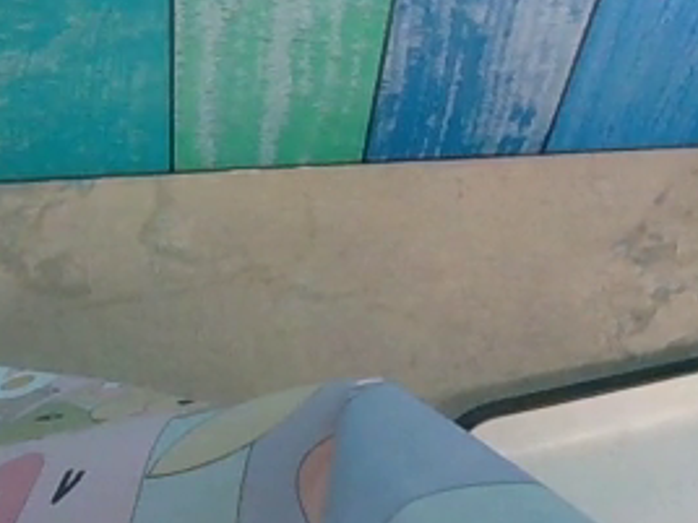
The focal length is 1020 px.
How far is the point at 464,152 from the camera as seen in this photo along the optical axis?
525 millimetres

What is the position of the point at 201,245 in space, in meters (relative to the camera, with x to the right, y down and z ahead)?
(-0.064, -0.006, 0.445)

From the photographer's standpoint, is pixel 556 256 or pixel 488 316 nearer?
pixel 488 316

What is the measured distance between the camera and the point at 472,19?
46.8cm

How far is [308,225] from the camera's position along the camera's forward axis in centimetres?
46.2

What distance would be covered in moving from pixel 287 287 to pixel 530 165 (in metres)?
0.146

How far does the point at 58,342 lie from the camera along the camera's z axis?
15.86 inches

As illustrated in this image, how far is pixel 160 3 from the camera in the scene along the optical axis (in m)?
0.428

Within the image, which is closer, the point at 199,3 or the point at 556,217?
the point at 199,3

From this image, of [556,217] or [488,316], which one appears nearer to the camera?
[488,316]

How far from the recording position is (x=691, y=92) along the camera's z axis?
0.527 m

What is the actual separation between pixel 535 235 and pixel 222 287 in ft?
0.486

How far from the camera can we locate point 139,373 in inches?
15.68

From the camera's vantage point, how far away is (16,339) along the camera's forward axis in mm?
401

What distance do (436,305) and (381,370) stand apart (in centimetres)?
4.4

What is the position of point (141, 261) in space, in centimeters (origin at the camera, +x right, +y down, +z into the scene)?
(-8.9, 0.0, 43.5)

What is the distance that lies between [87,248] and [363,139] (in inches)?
5.78

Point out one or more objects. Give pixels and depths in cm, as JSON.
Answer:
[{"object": "white strawberry-pattern tray", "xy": [670, 503], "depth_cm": 38.9}]
